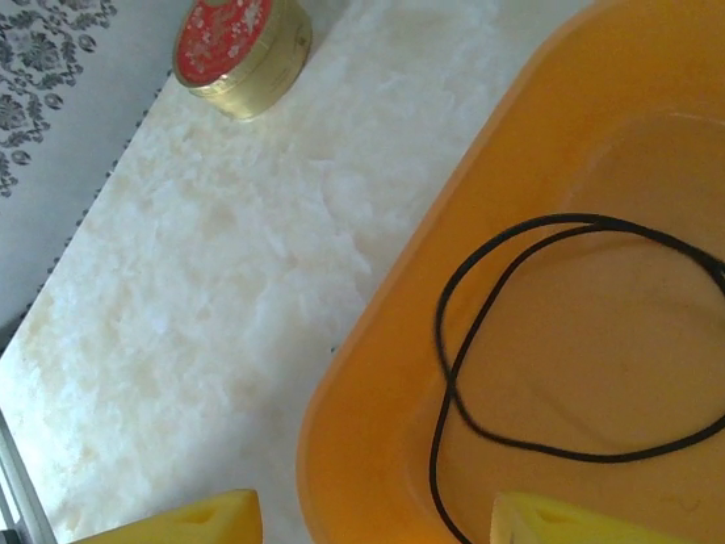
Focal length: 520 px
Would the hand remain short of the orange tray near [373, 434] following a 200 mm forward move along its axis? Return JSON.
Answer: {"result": false}
